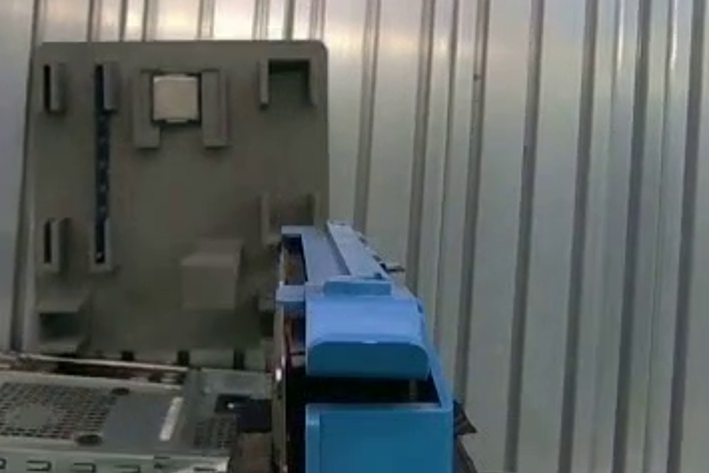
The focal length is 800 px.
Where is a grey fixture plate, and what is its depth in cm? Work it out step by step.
Position in the image: (178, 180)
Opposite edges: (176, 42), (176, 360)
Size in the image = 360 - 42 = 318 px
True size ~ 22.5 cm
Depth = focal length * true size / size in the image = 800 * 22.5 / 318 = 56.6 cm
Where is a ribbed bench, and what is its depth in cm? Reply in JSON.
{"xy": [556, 140], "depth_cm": 57.5}
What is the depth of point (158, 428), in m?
0.433
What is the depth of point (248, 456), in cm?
13.2
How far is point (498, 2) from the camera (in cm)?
57.8
